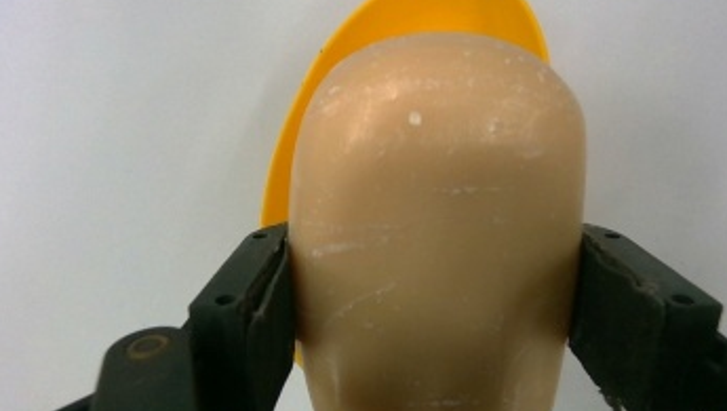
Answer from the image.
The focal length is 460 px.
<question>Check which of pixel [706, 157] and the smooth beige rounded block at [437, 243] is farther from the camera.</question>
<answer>Pixel [706, 157].</answer>
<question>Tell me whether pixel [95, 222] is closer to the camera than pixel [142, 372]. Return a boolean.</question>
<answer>False</answer>
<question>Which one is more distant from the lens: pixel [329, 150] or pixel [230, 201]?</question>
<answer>Pixel [230, 201].</answer>
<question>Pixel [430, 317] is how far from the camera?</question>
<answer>Roughly 8.0 cm.</answer>
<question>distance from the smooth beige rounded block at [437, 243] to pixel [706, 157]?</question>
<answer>Roughly 15.0 cm.</answer>
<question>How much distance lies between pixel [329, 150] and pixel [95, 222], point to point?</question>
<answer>Roughly 18.4 cm.</answer>
